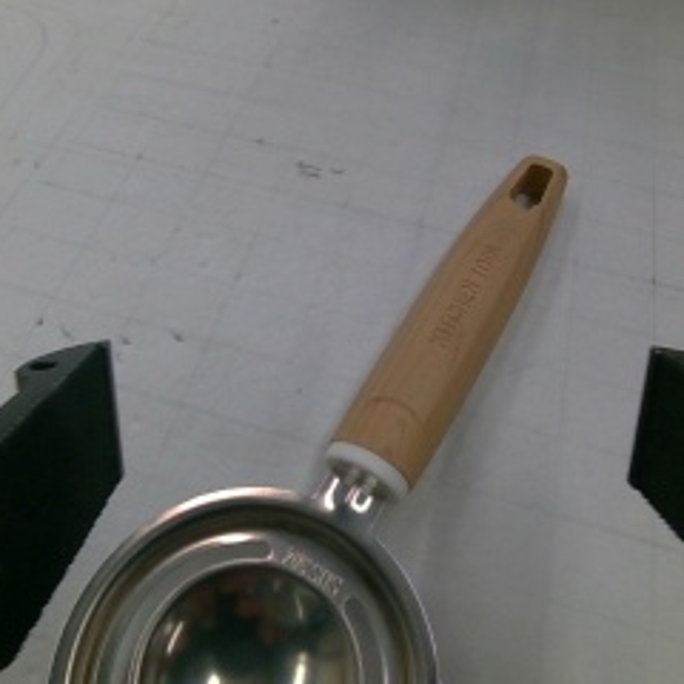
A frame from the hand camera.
How wide do my fingers need to spread to hold the handle located at 411,394?
Options: 22 mm | 46 mm | 94 mm

22 mm

